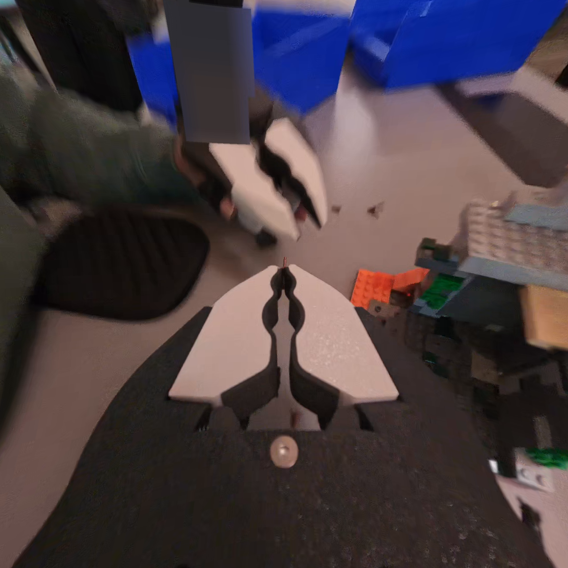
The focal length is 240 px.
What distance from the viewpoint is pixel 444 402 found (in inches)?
2.46

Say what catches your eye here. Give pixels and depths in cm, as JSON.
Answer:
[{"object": "grey table", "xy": [402, 166], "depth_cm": 32.7}, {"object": "build", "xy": [455, 285], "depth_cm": 16.0}]

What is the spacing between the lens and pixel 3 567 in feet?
0.465

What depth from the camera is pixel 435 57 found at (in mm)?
415

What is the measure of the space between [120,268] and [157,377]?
0.705 feet

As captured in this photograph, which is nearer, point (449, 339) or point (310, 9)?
point (449, 339)

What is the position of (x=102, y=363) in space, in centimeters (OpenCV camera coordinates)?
(-15.7, 6.9, 20.6)

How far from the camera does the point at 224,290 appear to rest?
239mm

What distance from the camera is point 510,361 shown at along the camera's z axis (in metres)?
0.164

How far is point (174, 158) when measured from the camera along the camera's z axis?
23.7cm

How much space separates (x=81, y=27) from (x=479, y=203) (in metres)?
1.342

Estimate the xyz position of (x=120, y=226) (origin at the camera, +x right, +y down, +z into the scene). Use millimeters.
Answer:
(-185, -65, 269)

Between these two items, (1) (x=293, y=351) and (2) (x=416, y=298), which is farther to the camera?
(2) (x=416, y=298)

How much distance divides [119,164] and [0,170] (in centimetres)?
13.2

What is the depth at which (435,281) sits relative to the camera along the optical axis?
0.541 feet

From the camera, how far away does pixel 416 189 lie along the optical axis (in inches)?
11.80

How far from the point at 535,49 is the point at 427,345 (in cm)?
401.4

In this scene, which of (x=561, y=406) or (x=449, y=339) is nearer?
(x=561, y=406)
